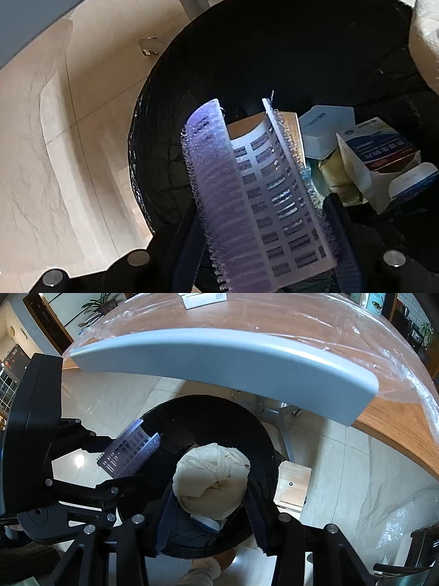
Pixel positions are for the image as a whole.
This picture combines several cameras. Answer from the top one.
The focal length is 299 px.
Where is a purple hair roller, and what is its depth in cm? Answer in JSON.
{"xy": [258, 197], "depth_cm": 9.2}
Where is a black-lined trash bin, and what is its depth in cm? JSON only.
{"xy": [218, 86], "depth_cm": 23.9}
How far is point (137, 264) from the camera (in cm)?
7.0
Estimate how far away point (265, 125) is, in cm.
11.5
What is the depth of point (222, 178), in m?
0.09
